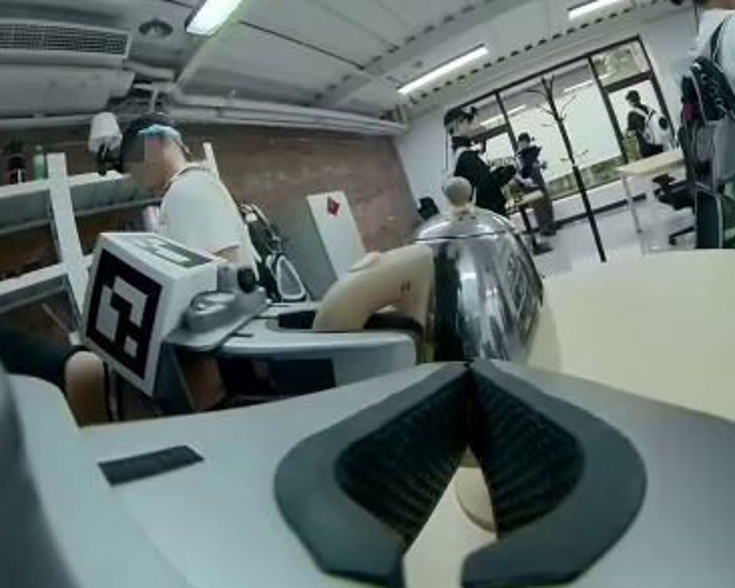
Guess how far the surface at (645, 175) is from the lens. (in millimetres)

roughly 1606 millimetres

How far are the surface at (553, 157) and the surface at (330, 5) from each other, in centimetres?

roughly 373.8 centimetres

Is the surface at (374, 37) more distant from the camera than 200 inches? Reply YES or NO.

NO

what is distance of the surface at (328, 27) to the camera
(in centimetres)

roughly 220.7 centimetres

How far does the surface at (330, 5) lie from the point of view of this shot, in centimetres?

roughly 190.5 centimetres

